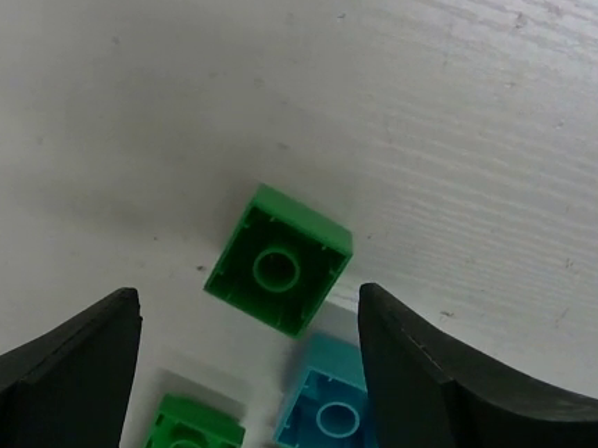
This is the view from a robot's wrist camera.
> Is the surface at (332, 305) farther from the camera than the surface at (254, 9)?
Yes
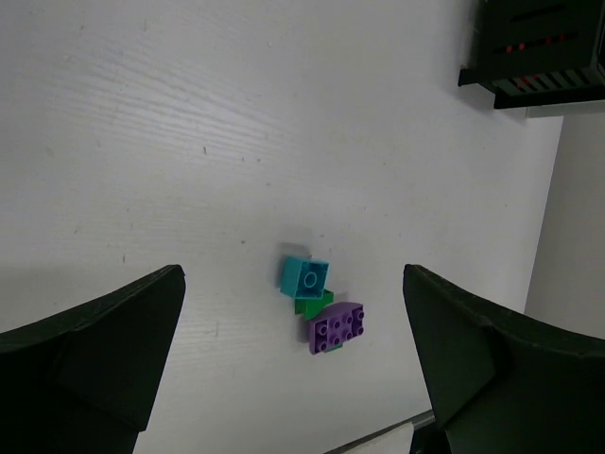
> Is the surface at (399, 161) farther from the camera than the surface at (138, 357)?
Yes
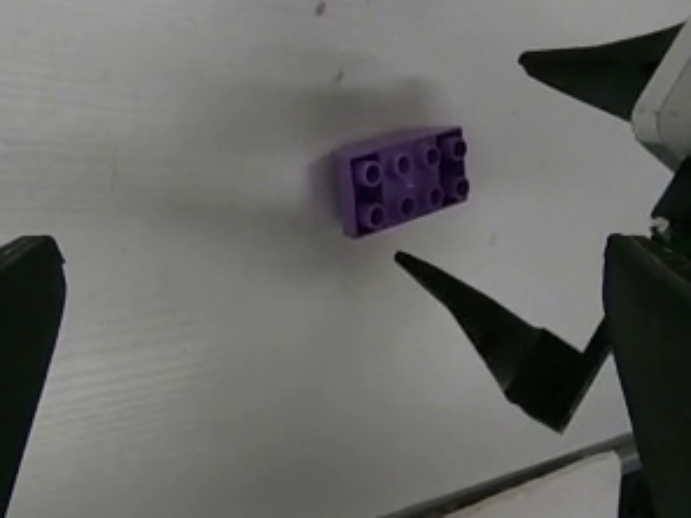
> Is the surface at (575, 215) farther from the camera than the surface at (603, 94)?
Yes
